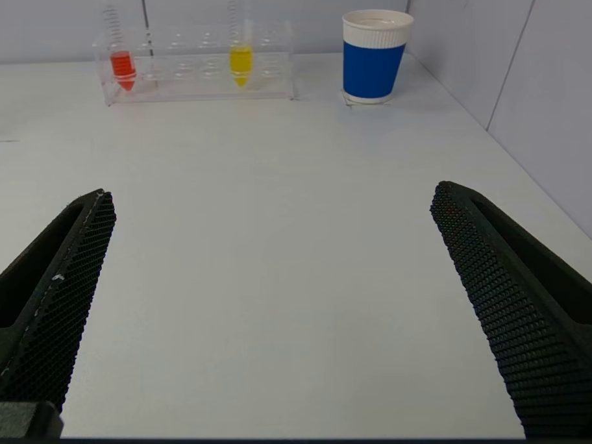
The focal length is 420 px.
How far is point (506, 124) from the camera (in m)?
0.410
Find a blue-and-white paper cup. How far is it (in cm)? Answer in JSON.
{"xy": [377, 28], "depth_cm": 44.2}
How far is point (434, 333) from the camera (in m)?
0.250
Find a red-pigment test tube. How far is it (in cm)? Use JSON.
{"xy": [121, 57], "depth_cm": 50.9}
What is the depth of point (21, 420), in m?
0.060
